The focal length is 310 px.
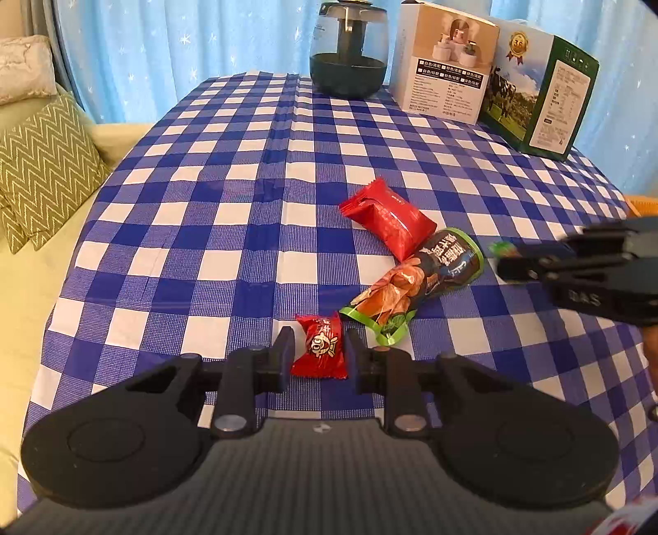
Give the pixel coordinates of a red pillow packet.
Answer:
(389, 217)

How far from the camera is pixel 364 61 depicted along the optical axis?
0.41 m

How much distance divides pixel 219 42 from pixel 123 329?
82.4cm

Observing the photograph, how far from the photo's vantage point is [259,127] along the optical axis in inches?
13.45

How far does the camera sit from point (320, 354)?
5.67 inches

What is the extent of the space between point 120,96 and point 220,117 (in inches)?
32.30

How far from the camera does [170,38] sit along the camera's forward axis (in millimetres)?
629

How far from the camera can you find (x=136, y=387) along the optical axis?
0.07 m

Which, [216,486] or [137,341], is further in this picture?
[137,341]

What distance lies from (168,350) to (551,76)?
53.0 centimetres

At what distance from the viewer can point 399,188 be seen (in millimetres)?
275

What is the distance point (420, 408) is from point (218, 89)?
557 millimetres

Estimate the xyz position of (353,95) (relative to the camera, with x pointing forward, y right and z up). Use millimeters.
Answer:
(433, 51, 259)

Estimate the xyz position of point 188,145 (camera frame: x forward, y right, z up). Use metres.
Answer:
(0.308, -0.149, 0.129)

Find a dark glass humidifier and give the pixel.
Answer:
(348, 49)

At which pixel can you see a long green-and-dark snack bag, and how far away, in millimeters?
(415,283), 177 millimeters

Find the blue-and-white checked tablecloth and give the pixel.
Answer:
(205, 230)

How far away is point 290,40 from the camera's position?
61.9 cm

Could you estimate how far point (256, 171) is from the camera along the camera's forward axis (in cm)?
27.6

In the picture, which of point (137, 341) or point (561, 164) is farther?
point (561, 164)

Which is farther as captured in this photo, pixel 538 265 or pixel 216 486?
pixel 538 265

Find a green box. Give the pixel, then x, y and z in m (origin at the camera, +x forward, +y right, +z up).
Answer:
[539, 95], at (0.306, 0.310, 0.234)

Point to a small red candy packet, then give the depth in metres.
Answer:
[321, 353], 0.144 metres
